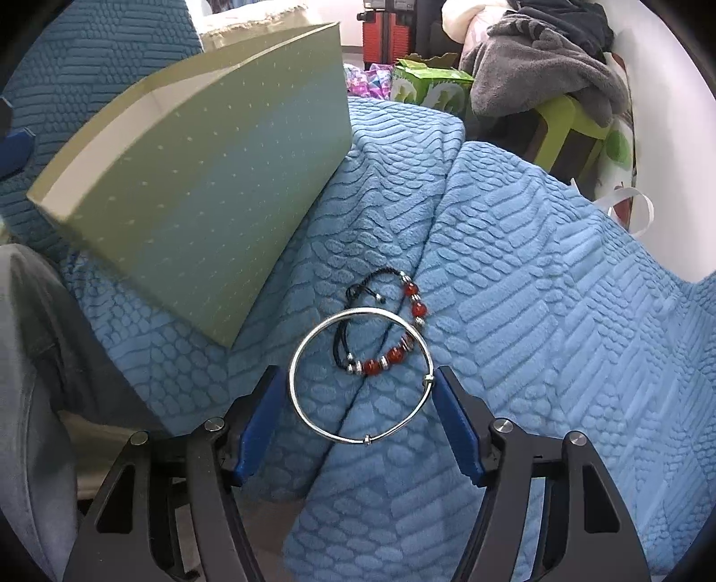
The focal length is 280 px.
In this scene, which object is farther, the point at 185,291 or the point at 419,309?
the point at 419,309

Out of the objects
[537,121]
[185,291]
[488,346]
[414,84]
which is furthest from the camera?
[414,84]

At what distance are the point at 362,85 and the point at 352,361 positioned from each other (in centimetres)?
122.4

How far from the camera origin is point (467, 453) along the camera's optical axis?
0.071 metres

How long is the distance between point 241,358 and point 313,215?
0.320ft

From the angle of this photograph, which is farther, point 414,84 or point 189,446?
point 414,84

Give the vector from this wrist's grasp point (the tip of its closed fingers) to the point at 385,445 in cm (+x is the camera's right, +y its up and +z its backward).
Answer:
(1.3, -3.2, 1.4)

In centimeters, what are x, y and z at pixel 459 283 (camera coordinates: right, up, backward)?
(6.0, 0.9, -14.9)

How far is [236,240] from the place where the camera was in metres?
0.107

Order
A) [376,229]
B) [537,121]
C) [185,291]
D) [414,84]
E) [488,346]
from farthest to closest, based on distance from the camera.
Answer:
1. [414,84]
2. [537,121]
3. [376,229]
4. [488,346]
5. [185,291]

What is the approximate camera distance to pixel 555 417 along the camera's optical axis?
0.379 ft

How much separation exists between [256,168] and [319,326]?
8.0 cm

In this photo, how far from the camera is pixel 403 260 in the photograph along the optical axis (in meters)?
0.154

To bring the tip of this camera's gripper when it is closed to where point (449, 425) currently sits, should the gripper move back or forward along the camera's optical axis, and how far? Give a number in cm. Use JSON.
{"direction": "back", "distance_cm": 3.8}

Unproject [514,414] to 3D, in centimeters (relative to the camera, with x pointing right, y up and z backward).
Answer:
(8.3, -6.1, -11.7)

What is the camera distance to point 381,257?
0.154m

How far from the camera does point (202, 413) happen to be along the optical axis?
0.123m

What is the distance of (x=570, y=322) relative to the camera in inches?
5.50

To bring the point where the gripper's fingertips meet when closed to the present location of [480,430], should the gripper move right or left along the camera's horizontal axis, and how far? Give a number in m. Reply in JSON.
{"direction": "right", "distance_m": 0.038}

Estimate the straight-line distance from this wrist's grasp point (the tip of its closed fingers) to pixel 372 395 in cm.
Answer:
1.2

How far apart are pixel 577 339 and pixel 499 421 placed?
0.380ft

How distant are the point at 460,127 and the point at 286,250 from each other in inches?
8.32

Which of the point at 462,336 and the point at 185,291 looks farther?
the point at 462,336

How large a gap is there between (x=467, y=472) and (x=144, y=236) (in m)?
0.120

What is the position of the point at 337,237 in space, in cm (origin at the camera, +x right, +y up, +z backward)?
(-1.1, 3.6, -15.9)

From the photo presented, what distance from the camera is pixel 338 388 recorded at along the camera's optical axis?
0.126 metres

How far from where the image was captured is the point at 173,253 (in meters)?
0.075
